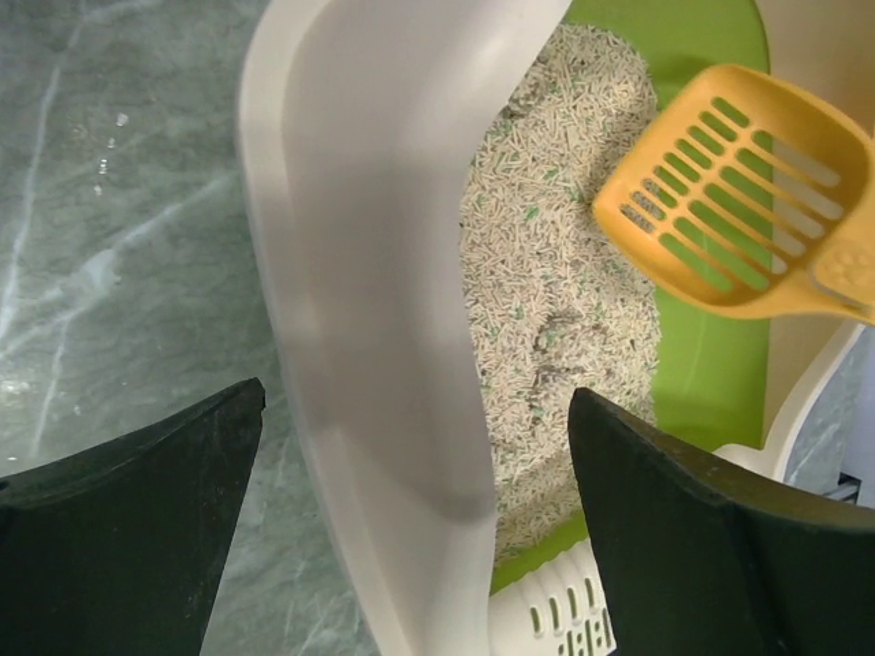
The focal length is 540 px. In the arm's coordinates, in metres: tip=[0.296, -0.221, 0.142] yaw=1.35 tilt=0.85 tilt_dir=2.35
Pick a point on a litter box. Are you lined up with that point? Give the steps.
Litter box: pixel (372, 99)
Where the gripper would land, going straight down: (414, 394)
Error right in the picture ≈ -0.012 m
Error up in the picture ≈ 0.075 m
Picture right, in the arm's axes = (cos(yaw), sin(yaw)) = (cos(1.35), sin(1.35)) = (0.219, 0.976)
Picture up, in the arm's axes = (-sin(yaw), cos(yaw)) = (-0.976, 0.219)
Move = error right × picture right + error up × picture up = -0.012 × (0.219, 0.976) + 0.075 × (-0.976, 0.219) = (-0.076, 0.005) m
New position = tip + move = (0.296, -0.221) + (-0.076, 0.005) = (0.220, -0.216) m
Length of the move = √((-0.076)² + 0.005²) = 0.076 m
Lined up (within 0.02 m)? 0.076 ≥ 0.02, so no
